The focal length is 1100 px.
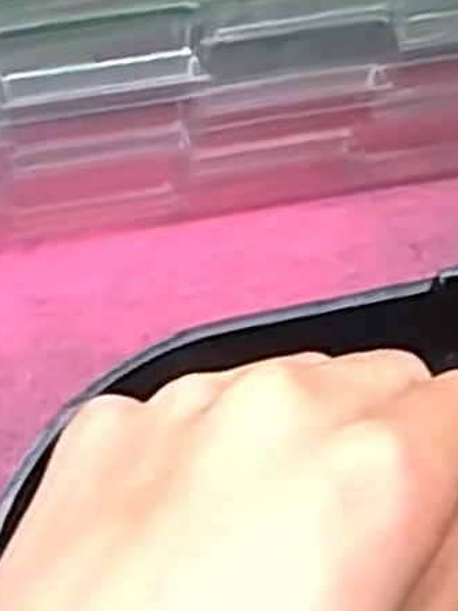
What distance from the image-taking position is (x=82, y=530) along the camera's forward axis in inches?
7.96

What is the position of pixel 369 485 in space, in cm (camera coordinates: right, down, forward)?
(2.3, 2.9, 18.6)

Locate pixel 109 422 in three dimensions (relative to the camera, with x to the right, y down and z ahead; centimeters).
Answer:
(-2.4, 2.3, 22.1)

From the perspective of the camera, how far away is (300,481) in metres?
0.187

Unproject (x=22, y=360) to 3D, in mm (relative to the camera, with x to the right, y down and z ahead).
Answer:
(-55, 15, 296)

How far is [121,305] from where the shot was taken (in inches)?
11.97

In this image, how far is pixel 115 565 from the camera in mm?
192

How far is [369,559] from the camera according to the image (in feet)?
0.608

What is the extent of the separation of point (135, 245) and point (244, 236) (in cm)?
3.1

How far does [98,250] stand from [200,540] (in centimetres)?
13.8

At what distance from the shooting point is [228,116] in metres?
0.288

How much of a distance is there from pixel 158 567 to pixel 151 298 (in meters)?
0.127

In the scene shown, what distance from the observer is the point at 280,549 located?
18.3 cm

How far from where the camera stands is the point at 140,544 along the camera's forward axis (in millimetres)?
191

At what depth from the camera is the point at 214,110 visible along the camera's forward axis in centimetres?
28.5

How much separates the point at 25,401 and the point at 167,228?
0.208 feet
